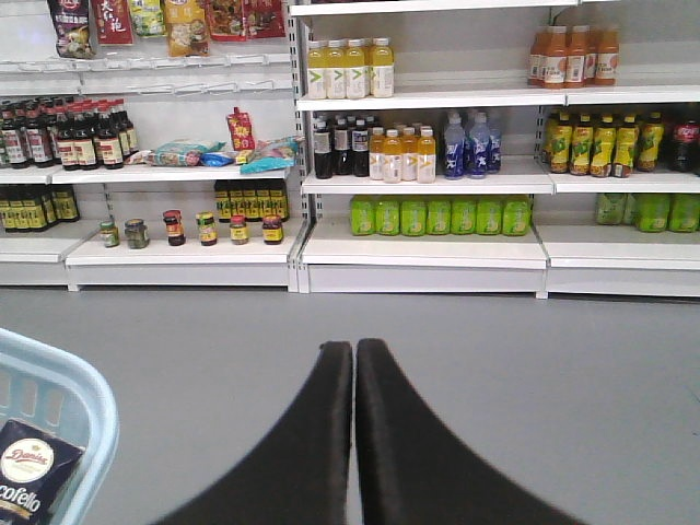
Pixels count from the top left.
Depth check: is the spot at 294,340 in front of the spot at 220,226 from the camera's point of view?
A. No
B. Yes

B. Yes

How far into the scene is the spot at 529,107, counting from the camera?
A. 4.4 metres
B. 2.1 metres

B. 2.1 metres

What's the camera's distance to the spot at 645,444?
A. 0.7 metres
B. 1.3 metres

B. 1.3 metres

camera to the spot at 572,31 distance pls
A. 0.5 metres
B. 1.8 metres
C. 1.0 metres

B. 1.8 metres

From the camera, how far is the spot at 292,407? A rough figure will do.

0.1 metres

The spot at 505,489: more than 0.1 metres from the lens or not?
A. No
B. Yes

A. No

